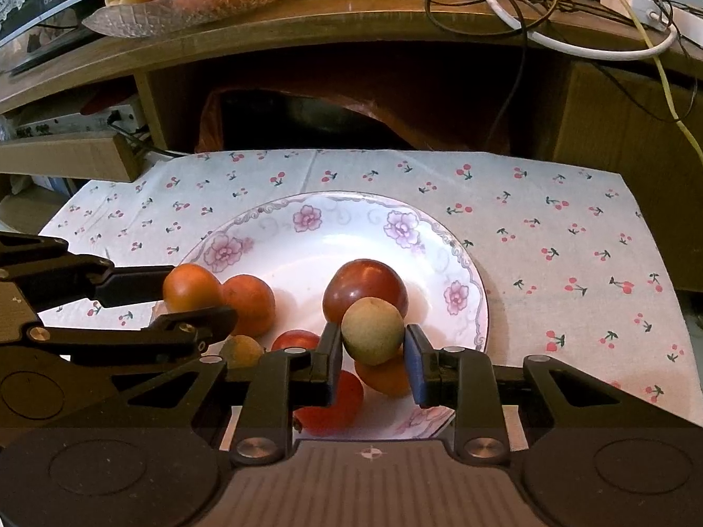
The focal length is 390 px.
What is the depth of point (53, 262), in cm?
11.9
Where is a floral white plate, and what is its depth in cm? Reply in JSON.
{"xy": [293, 242], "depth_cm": 25.5}
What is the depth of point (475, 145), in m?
0.39
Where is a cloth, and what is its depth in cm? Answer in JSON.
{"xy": [561, 246], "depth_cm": 24.8}
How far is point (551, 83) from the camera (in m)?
0.32
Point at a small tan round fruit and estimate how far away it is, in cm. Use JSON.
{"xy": [371, 325], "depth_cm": 13.6}
